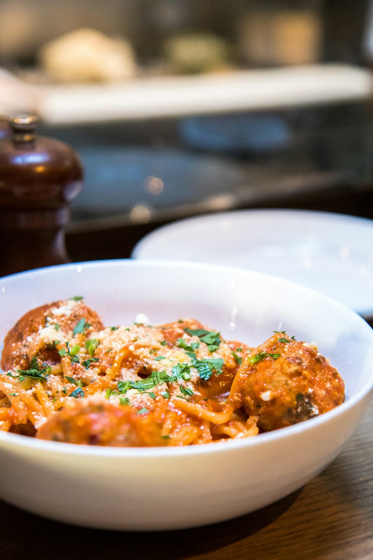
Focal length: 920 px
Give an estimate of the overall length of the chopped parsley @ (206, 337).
0.7 inches.
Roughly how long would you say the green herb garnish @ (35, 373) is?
0.6 inches.
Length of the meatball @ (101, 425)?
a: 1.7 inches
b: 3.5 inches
a
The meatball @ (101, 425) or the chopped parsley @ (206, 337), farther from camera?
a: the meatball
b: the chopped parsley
b
